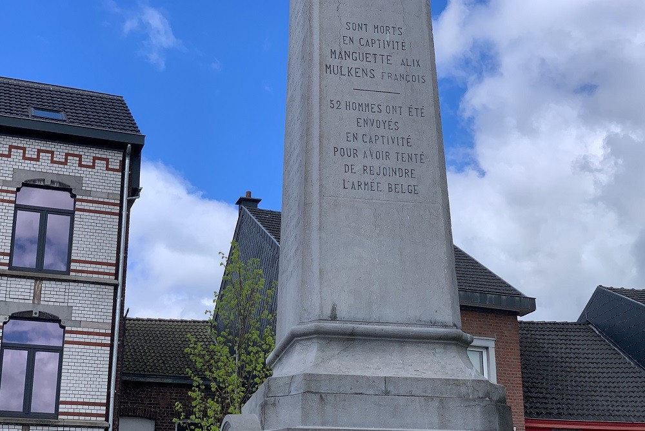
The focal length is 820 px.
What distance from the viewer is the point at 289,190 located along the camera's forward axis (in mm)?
6898

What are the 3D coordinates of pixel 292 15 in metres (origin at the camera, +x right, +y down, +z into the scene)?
(-0.28, -1.86, 7.62)

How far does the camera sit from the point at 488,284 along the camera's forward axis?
1934cm

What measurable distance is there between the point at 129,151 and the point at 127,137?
31 cm

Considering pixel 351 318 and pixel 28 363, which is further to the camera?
pixel 28 363

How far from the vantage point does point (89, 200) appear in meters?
18.0

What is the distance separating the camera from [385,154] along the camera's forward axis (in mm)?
6316

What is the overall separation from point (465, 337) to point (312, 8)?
2.91 metres

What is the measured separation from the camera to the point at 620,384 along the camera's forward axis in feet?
67.4

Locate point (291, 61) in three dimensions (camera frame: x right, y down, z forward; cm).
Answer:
(-29, -140, 749)

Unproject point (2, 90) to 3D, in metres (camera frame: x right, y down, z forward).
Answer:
(-7.60, -2.95, 19.45)

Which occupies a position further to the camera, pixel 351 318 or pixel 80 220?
pixel 80 220

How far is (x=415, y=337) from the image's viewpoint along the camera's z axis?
19.1 ft

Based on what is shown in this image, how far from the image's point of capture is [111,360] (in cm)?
1742

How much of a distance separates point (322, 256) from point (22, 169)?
44.4 ft

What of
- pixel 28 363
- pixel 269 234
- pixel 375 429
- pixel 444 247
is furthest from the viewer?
pixel 269 234

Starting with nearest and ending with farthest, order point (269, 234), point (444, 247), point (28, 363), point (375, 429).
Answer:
point (375, 429), point (444, 247), point (28, 363), point (269, 234)

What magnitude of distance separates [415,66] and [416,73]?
0.20ft

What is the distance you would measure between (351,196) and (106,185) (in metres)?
13.1

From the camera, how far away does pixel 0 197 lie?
17.4 meters

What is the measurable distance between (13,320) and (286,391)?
13031 millimetres

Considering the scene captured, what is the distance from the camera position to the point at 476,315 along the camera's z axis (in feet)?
60.5

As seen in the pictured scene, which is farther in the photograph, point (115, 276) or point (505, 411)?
point (115, 276)
